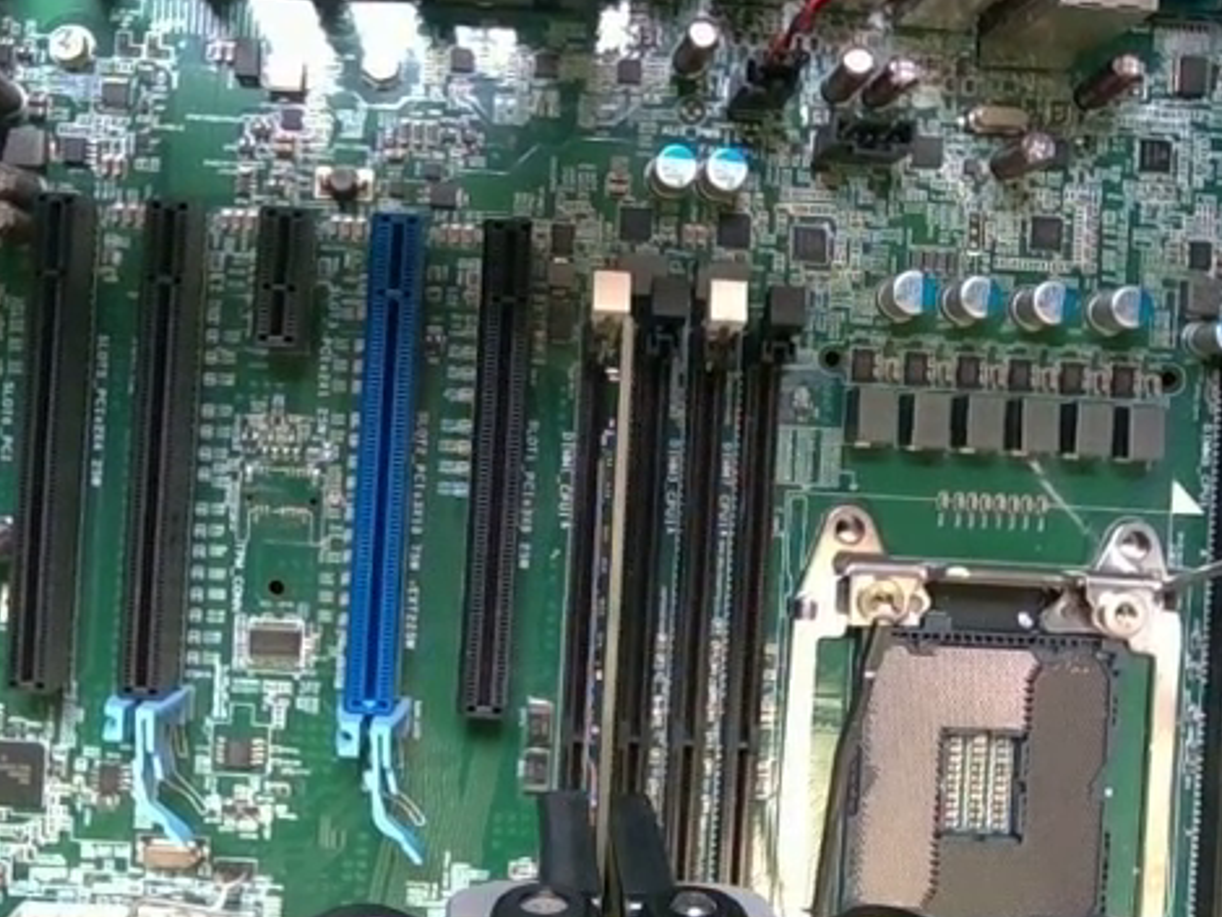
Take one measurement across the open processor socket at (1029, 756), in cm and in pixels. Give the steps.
Real span ≈ 7.7 cm
Endpoints: (783, 745), (1174, 763)
Span in pixels = sqrt((1174 - 783)^2 + (763 - 745)^2) = 391 px
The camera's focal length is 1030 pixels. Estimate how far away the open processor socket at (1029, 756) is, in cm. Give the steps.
Distance from the camera = focal length * real span / span in pixels = 1030 * 7.7 / 391 = 20.3 cm
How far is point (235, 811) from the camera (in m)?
0.192
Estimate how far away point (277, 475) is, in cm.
19.3
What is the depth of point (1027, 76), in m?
0.198
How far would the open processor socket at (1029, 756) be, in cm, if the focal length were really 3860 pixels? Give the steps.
Distance from the camera = focal length * real span / span in pixels = 3860 * 7.7 / 391 = 76.0 cm
